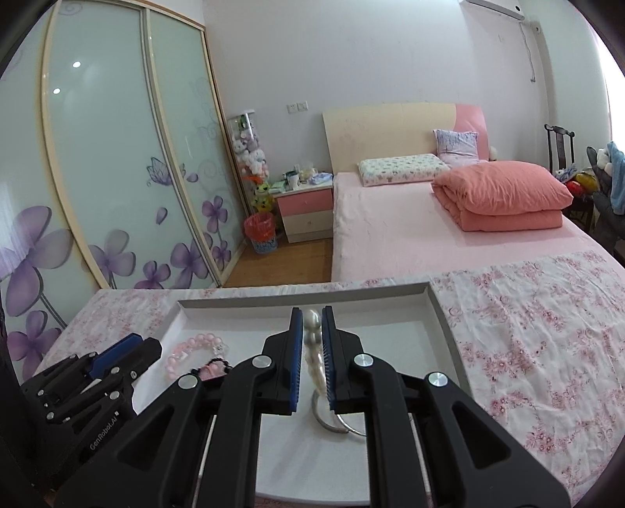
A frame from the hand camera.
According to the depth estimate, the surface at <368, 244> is 1.0 meters from the camera.
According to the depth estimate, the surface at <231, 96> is 1.7 meters from the camera.
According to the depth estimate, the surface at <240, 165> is 1.9 meters from the camera.
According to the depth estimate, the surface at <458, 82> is 1.4 meters from the camera.
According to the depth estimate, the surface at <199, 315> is 0.3 meters from the camera.
